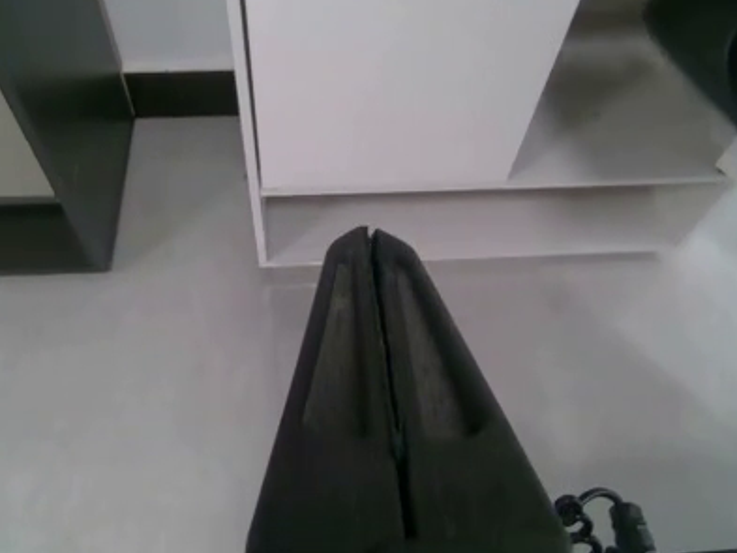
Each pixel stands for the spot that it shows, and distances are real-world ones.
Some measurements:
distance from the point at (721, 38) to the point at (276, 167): 32.6 centimeters
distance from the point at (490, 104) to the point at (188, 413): 37.6 centimeters
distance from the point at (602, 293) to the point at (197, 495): 45.5 centimeters
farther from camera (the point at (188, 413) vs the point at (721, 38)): the point at (188, 413)
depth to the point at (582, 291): 66.6 centimeters
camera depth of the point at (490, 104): 48.1 centimeters
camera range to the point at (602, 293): 66.7 centimeters
